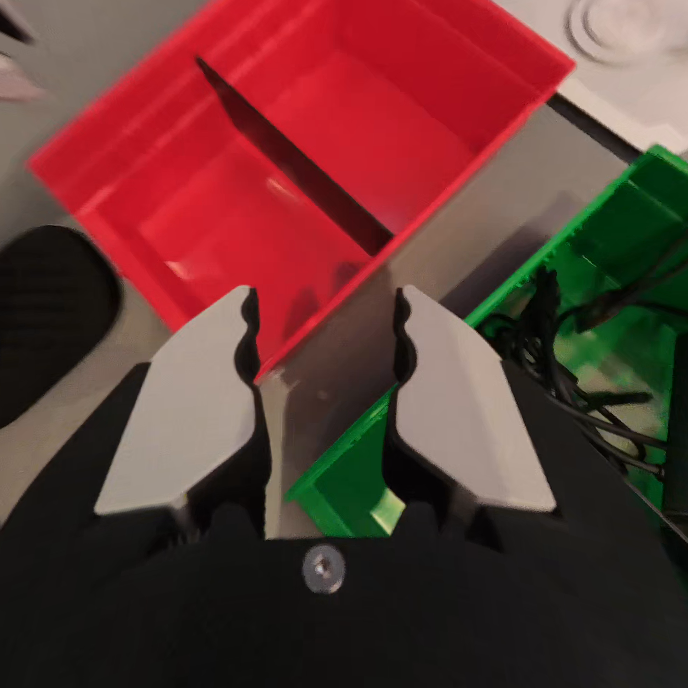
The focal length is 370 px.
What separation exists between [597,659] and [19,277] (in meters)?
0.416

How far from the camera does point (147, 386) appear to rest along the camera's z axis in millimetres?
85

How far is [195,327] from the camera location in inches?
4.06

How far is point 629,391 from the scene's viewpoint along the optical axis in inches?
11.36

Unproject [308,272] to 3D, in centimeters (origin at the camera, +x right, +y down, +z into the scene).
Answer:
(-3.2, -6.3, 30.9)

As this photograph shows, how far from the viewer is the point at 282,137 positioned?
0.245m

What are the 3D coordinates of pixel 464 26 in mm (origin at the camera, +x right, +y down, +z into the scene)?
(81, -216, 233)

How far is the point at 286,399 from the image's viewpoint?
30.3cm

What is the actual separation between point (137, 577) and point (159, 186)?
33.1cm

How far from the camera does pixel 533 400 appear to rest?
8.5cm

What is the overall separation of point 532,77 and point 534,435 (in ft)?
0.846

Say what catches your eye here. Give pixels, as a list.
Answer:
- cables (533, 351)

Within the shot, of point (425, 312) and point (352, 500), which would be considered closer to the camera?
point (425, 312)

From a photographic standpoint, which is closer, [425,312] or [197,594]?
[197,594]

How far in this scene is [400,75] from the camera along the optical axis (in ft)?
1.000

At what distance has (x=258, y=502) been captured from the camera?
29.3 centimetres

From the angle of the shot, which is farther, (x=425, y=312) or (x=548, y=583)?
(x=425, y=312)
